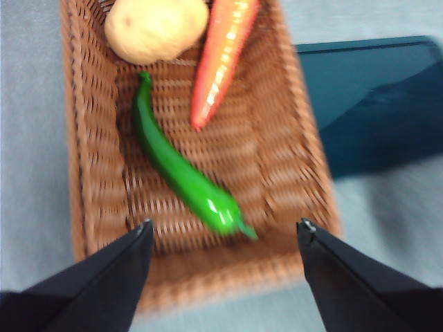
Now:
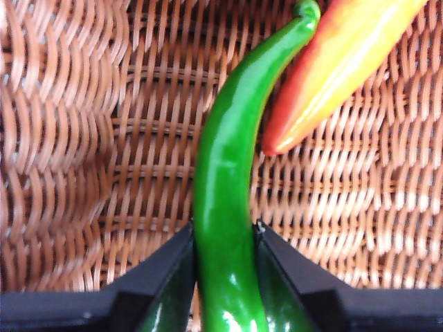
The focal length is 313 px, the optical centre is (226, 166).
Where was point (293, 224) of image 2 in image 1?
[221, 167]
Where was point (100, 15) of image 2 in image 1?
[107, 84]
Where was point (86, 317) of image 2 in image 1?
on the gripper
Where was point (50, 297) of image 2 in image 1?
on the gripper
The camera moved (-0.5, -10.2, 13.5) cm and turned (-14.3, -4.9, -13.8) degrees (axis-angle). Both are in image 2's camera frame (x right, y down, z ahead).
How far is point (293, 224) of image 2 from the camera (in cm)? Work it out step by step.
Same point in image 1: (221, 167)
Lens distortion: small
Without the rotation = (221, 167) rotated by (14.3, 4.9, 13.8) degrees = (257, 90)
Parallax in y = 90 - 224 = -134 px
Pixels from centre = 90 - 166 = -76 px
Depth = (focal length * move down - pixels from centre * move ahead) / parallax = (313 * (-10.2) - (-76) * 13.5) / (-134) = (-3192.6 - (-1026)) / (-134) = -2166.6 / (-134) = 16.2 cm
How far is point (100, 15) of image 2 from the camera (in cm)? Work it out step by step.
Same point in image 1: (107, 84)
Lens distortion: small
Without the rotation = (107, 84) rotated by (14.3, 4.9, 13.8) degrees = (159, -29)
Parallax in x = 159 - 100 = 59 px
Pixels from centre = 159 - 226 = -67 px
Depth = (focal length * move right - pixels from centre * move ahead) / parallax = (313 * (-0.5) - (-67) * 13.5) / 59 = (-156.5 - (-904.5)) / 59 = 748 / 59 = 12.7 cm
